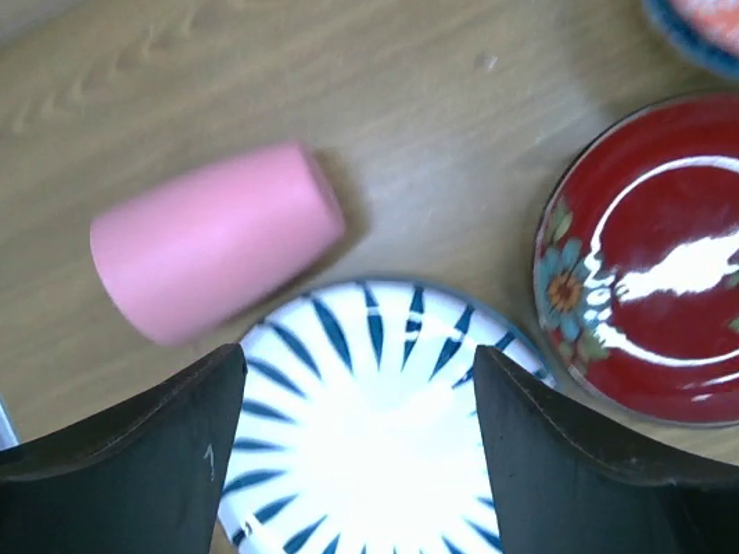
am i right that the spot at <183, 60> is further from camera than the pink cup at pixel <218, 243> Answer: Yes
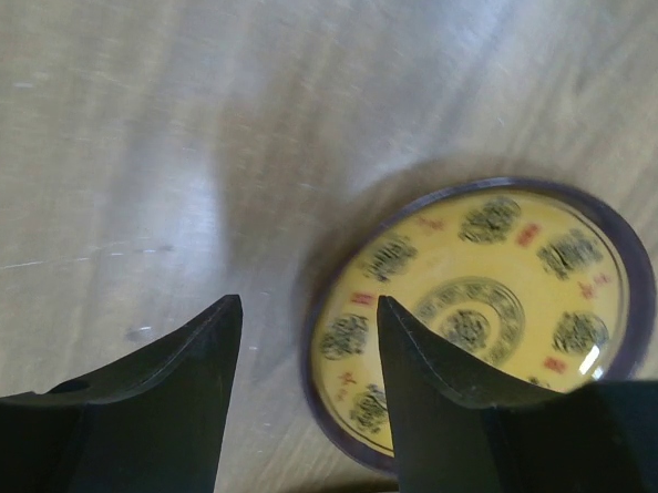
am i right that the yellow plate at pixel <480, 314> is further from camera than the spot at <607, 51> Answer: Yes
